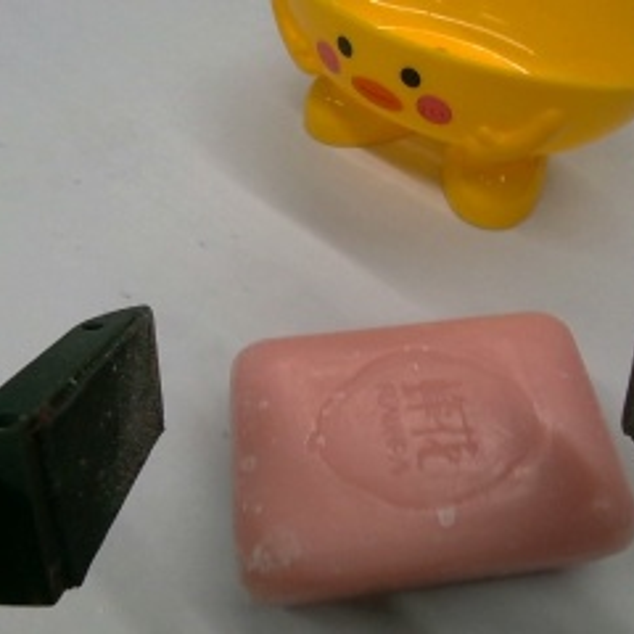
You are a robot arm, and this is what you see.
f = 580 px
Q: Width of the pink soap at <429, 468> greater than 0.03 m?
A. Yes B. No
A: A
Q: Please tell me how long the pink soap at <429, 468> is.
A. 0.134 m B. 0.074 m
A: B
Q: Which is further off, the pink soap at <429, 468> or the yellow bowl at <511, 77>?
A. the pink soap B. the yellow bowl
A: B
